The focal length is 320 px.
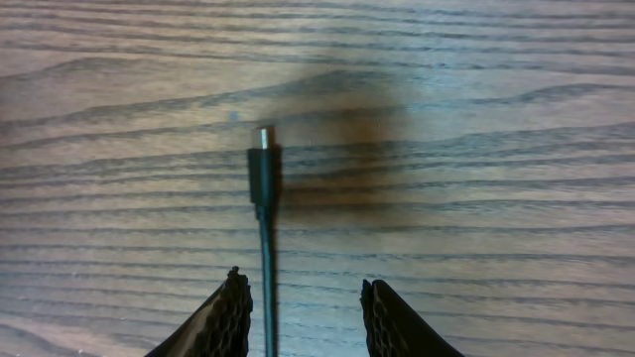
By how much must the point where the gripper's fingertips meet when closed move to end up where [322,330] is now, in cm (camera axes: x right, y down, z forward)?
(0.4, 2.7, 3.4)

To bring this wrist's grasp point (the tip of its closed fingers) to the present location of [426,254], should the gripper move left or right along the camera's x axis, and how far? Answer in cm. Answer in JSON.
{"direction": "right", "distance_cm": 4.1}

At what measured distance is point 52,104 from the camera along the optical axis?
0.131 meters

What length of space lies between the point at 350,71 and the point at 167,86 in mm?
70

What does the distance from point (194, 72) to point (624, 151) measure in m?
0.149

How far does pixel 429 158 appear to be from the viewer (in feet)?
0.370

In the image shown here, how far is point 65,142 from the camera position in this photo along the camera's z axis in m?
0.132

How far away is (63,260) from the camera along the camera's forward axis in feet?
0.465

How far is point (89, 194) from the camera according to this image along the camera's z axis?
0.135 m

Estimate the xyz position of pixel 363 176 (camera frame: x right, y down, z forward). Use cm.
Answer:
(1.8, 0.0, 11.7)

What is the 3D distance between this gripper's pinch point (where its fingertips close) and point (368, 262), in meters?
0.034

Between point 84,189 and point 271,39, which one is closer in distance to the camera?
point 271,39

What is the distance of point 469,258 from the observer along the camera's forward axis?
11.6cm

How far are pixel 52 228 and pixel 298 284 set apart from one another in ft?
0.365

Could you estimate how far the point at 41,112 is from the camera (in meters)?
0.132

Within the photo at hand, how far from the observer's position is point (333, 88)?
11.4 centimetres

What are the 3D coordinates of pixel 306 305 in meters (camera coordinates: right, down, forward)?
(-0.003, 0.052, 0.129)

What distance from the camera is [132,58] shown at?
0.402 ft

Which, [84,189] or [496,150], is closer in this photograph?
[496,150]

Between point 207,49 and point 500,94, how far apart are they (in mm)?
104

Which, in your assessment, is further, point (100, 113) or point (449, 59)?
point (100, 113)

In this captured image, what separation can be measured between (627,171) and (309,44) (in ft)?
0.373

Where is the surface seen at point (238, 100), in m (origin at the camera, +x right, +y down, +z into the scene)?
(-0.028, -0.028, 0.119)

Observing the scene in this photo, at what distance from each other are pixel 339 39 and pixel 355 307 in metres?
0.100

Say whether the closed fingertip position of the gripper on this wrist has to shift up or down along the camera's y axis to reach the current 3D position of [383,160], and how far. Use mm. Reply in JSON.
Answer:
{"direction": "up", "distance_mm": 41}
